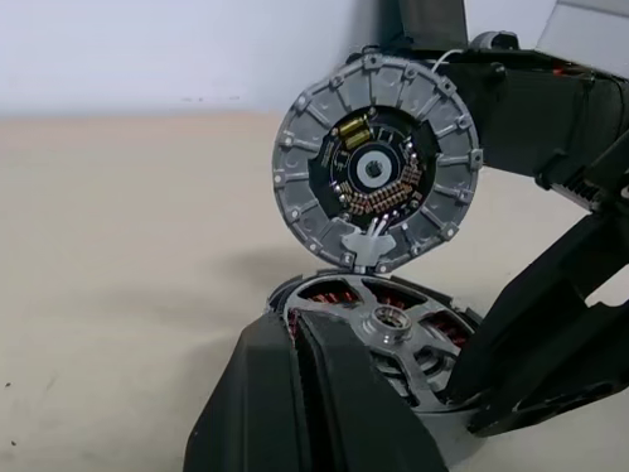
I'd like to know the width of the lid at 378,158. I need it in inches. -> about 2.6 inches
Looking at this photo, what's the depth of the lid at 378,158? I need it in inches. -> about 6.4 inches
